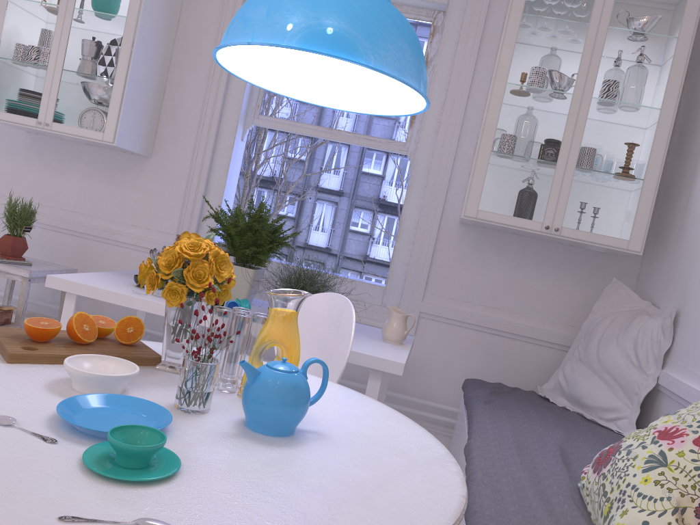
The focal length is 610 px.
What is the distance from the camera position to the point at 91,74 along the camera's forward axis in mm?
3128

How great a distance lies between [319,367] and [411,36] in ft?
3.65

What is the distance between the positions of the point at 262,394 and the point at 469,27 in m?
2.65

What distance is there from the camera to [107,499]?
82 centimetres

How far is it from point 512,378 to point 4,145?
3251 millimetres

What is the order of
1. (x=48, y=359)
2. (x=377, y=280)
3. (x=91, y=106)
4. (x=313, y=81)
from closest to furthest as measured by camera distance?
1. (x=48, y=359)
2. (x=313, y=81)
3. (x=91, y=106)
4. (x=377, y=280)

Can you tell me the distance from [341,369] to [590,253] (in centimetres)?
185

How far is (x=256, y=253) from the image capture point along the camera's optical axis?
2849 mm

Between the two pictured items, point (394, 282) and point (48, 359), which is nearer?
point (48, 359)

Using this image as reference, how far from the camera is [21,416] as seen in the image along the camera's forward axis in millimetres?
1031

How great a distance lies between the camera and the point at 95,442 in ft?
3.26

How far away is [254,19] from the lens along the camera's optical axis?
135 centimetres

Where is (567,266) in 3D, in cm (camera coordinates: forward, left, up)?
(315, -113, -2)

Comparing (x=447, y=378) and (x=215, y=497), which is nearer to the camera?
(x=215, y=497)

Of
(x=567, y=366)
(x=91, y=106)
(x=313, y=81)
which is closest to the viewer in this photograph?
(x=313, y=81)

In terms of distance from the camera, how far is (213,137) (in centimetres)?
345

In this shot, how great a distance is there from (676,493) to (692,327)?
4.26 feet

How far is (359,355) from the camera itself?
7.56 feet

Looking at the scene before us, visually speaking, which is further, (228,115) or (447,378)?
(228,115)

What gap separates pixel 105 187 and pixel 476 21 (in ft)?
7.51

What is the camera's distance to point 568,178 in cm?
277

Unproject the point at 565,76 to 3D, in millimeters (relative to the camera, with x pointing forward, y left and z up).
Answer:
(2766, -984, 847)

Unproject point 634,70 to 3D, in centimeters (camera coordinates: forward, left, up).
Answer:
(272, -128, 86)
